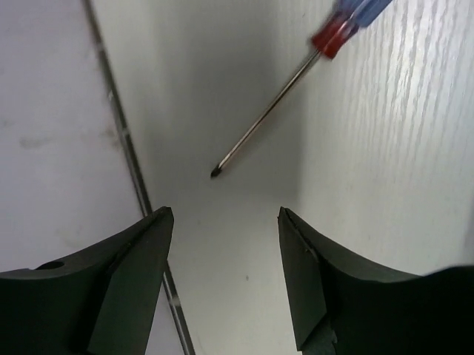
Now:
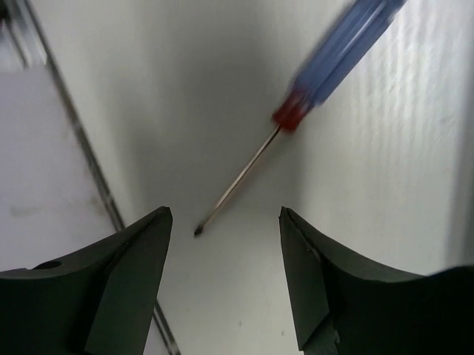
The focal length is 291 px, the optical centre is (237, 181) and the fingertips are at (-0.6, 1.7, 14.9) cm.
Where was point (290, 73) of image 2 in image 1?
out of view
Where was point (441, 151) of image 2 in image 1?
out of view
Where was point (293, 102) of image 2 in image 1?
[336, 24]
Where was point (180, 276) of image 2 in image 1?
[191, 222]
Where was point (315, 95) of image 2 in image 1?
[358, 19]
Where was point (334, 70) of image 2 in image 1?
out of view
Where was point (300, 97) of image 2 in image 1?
[343, 19]
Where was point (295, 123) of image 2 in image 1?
[336, 49]
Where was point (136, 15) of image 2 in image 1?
out of view
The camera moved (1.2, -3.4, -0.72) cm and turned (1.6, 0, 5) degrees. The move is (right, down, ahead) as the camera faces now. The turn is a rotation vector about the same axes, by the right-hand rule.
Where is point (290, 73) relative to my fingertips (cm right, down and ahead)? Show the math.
Same point in image 1: out of view, so can't triangulate
Depth ≈ 14.2 cm
Right of the camera = (x - centre x) * depth / focal length = (290 - 237) * 14.2 / 291 = 2.6 cm
Down from the camera = (y - centre y) * depth / focal length = (73 - 181) * 14.2 / 291 = -5.3 cm
From the fingertips = (right, down, depth) - fingertips = (2.6, -5.3, 14.2) - (-0.6, 1.7, 14.9) = (3.2, -7.0, -0.7) cm
Between the fingers? no
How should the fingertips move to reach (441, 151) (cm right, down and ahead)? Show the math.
Same point in image 1: out of view, so can't triangulate
Depth ≈ 14.4 cm
Right of the camera = (x - centre x) * depth / focal length = (441 - 237) * 14.4 / 291 = 10.1 cm
Down from the camera = (y - centre y) * depth / focal length = (151 - 181) * 14.4 / 291 = -1.5 cm
From the fingertips = (right, down, depth) - fingertips = (10.1, -1.5, 14.4) - (-0.6, 1.7, 14.9) = (10.7, -3.2, -0.5) cm
Between the fingers? no
